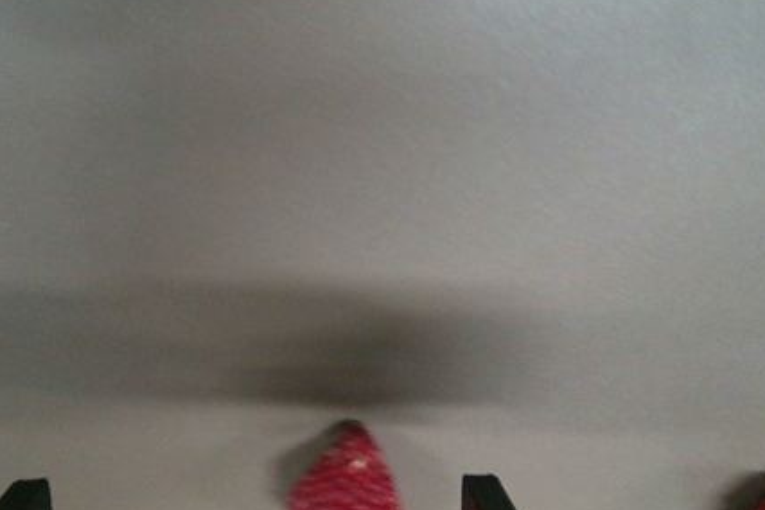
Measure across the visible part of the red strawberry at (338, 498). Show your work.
Actual size ~ 3.0 cm
Edges: (288, 498), (397, 498)
Size in pixels = 397 - 288 = 109 px
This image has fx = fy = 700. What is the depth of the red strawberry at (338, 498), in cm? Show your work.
Distance = focal length * actual size / size in pixels = 700 * 3.0 / 109 = 19.3 cm
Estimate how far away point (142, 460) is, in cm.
20.3
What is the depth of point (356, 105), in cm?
15.8
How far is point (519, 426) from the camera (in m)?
0.19
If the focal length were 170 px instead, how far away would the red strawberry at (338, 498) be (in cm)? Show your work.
Distance = focal length * actual size / size in pixels = 170 * 3.0 / 109 = 4.7 cm
